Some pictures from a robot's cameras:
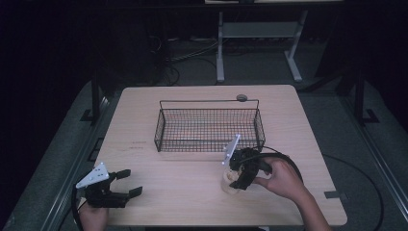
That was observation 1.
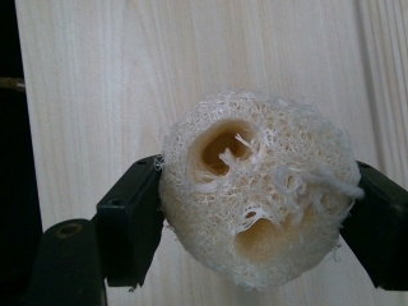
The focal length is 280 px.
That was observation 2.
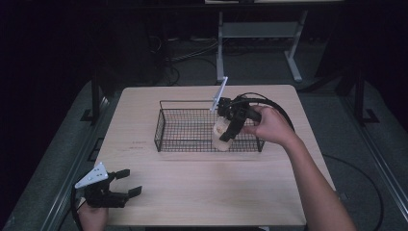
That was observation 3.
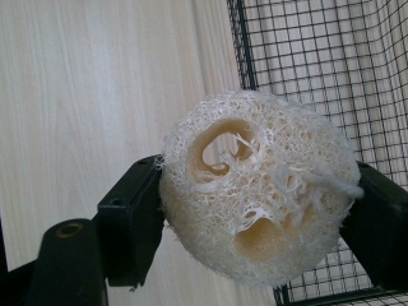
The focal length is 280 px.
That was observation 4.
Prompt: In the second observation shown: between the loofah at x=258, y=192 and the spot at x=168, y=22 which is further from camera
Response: spot at x=168, y=22

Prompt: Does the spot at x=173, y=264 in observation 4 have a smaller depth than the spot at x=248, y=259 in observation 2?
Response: No.

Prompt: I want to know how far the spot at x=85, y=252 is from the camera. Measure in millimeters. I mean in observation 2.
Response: 57

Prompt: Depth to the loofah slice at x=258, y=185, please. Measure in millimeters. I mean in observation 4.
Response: 70

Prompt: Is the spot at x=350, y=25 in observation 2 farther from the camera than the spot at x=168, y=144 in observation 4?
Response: Yes.

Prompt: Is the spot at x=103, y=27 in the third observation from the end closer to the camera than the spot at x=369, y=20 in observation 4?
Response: Yes.

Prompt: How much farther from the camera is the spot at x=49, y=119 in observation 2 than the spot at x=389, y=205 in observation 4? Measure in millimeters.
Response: 113

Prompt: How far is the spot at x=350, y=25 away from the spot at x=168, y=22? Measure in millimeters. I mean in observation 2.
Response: 112

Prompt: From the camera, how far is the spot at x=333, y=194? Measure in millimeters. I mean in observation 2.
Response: 69

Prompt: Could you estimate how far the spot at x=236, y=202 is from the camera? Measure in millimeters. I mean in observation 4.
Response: 71

